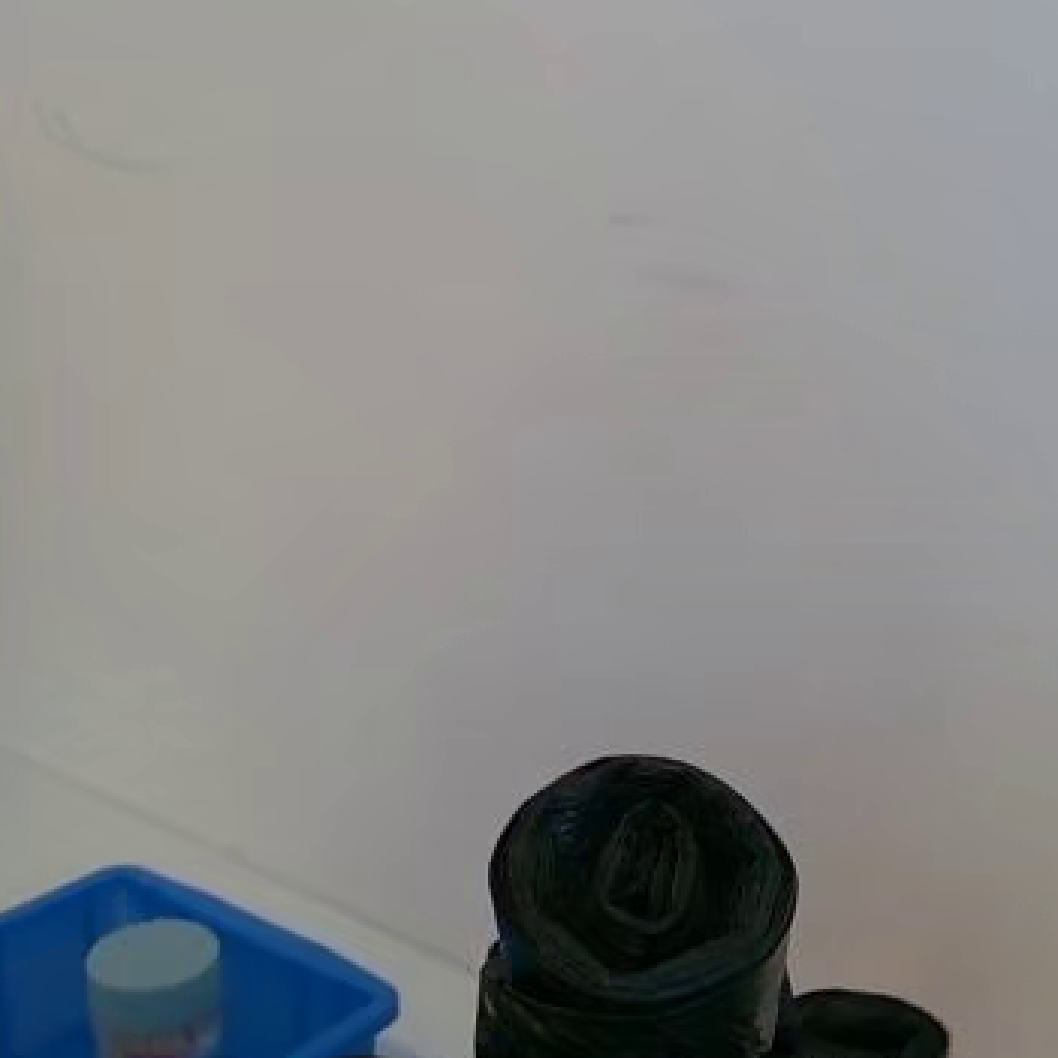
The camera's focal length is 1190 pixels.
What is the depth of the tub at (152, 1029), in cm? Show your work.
True size ≈ 4.6 cm
Edges: (93, 1039), (220, 1030)
Size in the image = √((220 − 93)² + (1039 − 1030)²) = 127 px
Depth = focal length × true size ÷ size in the image = 1190 × 4.6 ÷ 127 = 43.1 cm
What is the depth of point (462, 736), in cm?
58.1
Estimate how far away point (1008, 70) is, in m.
0.383
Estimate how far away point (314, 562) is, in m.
0.609
